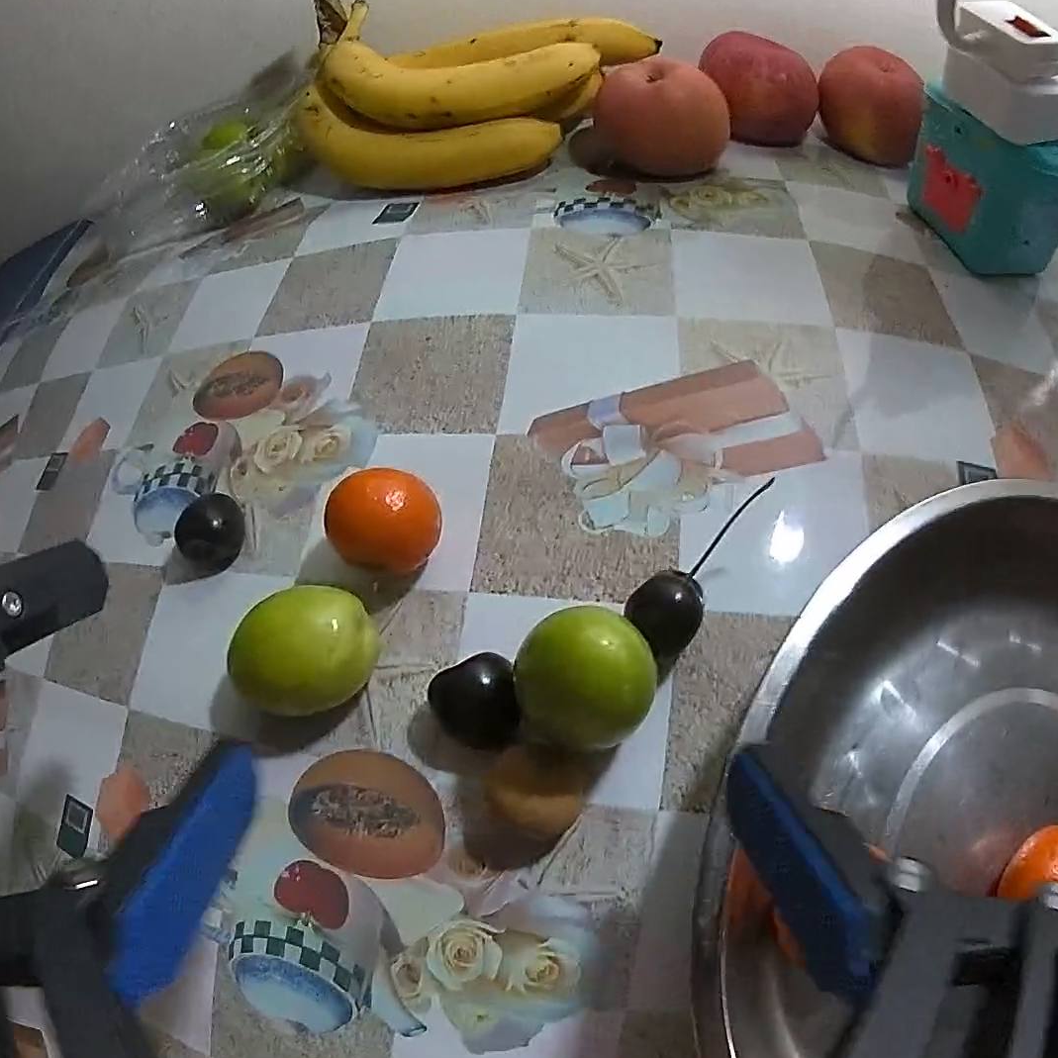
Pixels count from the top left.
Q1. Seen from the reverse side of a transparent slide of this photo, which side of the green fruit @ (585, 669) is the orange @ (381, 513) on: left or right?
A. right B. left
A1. A

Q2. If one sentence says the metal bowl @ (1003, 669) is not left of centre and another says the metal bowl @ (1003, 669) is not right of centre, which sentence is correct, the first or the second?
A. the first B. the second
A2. A

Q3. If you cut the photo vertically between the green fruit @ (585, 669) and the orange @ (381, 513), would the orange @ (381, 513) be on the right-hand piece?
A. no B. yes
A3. A

